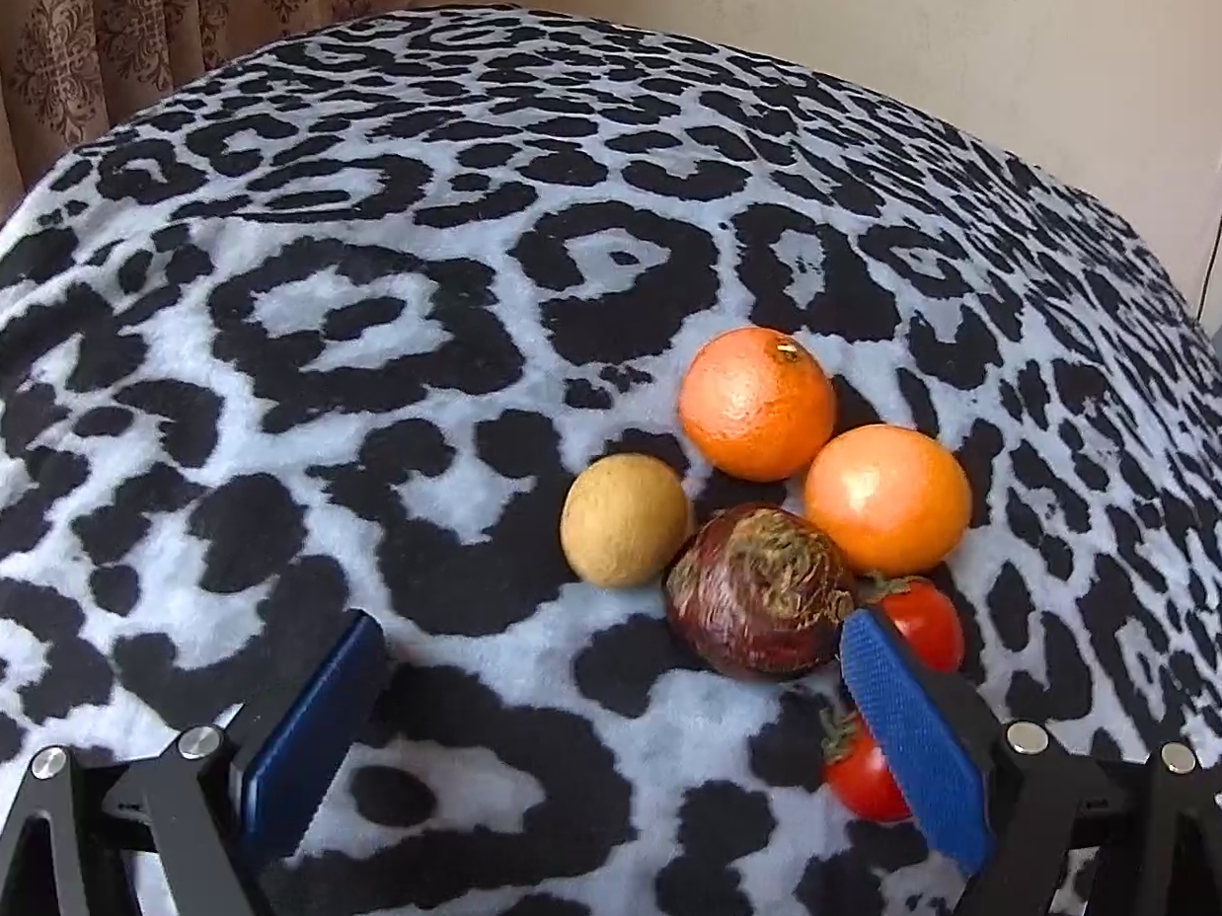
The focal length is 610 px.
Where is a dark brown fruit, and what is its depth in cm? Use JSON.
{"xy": [758, 592], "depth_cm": 11.3}
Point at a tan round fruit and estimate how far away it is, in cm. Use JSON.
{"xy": [625, 520], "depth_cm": 12.2}
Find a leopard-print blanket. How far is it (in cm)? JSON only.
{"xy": [422, 345], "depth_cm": 16.4}
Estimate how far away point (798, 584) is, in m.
0.112
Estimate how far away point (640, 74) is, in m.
0.313
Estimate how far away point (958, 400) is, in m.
0.192
